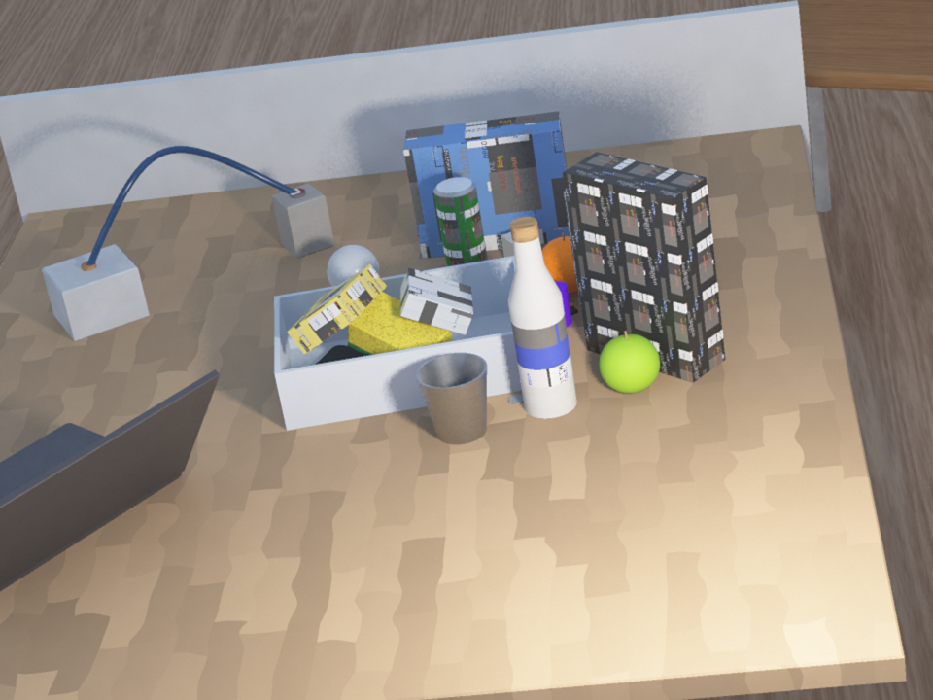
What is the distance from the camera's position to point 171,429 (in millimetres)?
2398

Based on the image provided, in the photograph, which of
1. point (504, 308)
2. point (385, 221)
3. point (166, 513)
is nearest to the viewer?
point (166, 513)

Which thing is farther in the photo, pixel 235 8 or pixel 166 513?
pixel 235 8

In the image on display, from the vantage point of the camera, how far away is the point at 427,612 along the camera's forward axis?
7.294 feet

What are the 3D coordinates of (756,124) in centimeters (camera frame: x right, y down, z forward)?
(40.6, -31.5, 313.2)

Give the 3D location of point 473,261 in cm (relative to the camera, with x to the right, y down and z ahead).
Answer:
(0.9, -11.2, 281.6)

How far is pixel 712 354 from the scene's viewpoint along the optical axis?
255.7cm

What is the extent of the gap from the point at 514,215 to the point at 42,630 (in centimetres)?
90.6

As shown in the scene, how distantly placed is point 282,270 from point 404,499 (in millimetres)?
633

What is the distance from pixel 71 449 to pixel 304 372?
0.292 m

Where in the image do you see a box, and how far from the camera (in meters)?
[499, 171], 2.868 meters

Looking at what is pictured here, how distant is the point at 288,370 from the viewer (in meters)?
2.553

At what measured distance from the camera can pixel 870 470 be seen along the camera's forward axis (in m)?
3.484

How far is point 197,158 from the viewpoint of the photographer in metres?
3.204

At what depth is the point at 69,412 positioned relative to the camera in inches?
106.41

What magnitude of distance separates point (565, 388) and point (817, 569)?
17.05 inches

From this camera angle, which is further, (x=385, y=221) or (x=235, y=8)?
(x=235, y=8)

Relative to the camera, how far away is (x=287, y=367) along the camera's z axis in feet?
8.745
